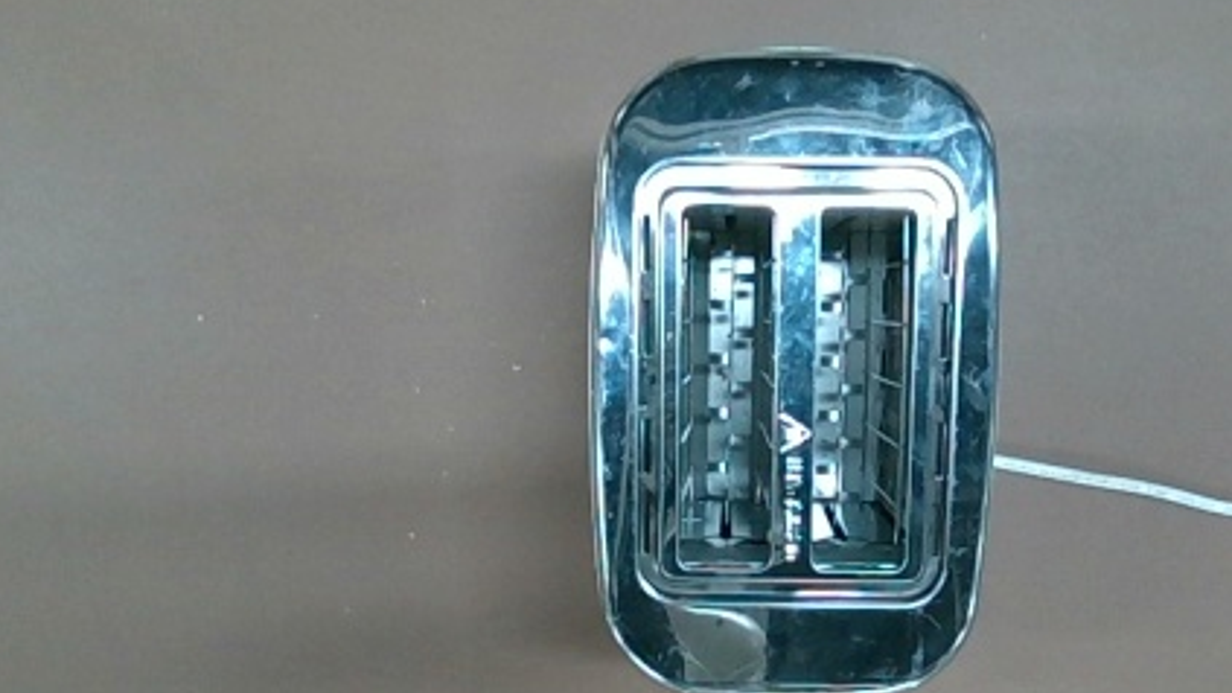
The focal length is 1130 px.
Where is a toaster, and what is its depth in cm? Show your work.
Position in the image: (793, 379)
Edge pixels: (589, 375), (994, 375)
Apparent size = 994 - 589 = 405 px
Physical size: about 15.3 cm
Depth = focal length * physical size / apparent size = 1130 * 15.3 / 405 = 42.7 cm
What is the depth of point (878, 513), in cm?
48.8
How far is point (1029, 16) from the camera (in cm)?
57.5
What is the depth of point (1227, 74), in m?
0.578
